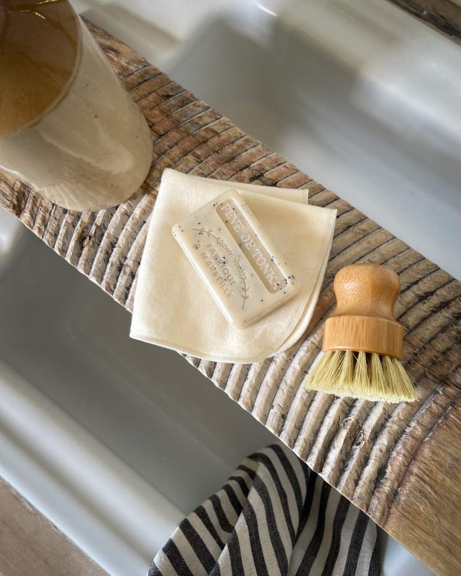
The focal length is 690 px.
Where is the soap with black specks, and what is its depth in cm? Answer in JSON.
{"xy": [235, 259], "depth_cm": 51.6}
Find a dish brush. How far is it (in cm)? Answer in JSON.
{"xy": [363, 338], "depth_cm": 45.8}
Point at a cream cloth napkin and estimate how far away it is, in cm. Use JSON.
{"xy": [191, 300], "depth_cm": 52.9}
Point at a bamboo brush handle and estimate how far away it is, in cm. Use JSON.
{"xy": [364, 311], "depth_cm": 46.8}
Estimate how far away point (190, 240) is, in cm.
52.3
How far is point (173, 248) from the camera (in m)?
0.538
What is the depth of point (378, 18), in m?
0.669
